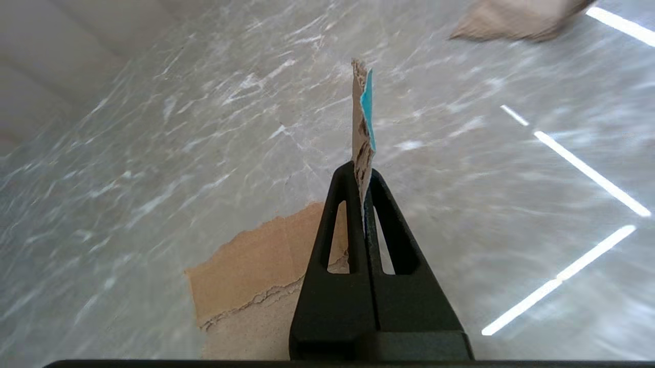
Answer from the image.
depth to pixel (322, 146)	0.264 m
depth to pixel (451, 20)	0.278 m
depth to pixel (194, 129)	0.321 m
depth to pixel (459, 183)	0.217 m
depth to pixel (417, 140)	0.240 m
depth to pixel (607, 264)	0.174 m
